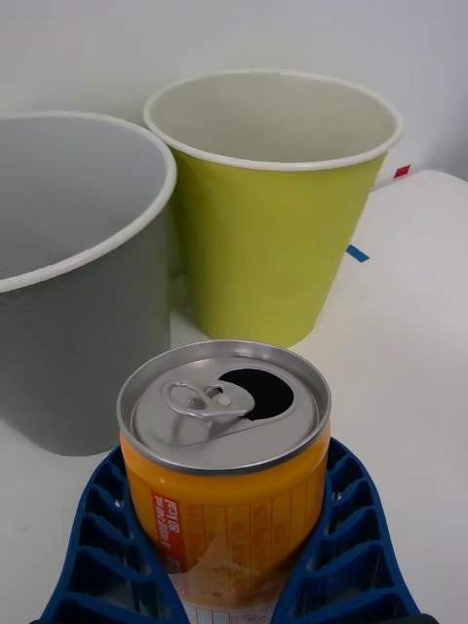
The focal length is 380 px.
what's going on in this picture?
a blue gripper is holding an opened orange drink can in front of a gray bin and a yellow-green bin on a white surface.
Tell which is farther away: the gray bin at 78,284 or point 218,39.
point 218,39
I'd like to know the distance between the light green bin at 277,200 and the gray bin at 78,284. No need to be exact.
0.14 m
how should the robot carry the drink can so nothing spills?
keep it upright and move slowly
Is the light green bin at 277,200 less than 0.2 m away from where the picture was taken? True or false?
false
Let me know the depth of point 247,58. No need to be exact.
0.38 m
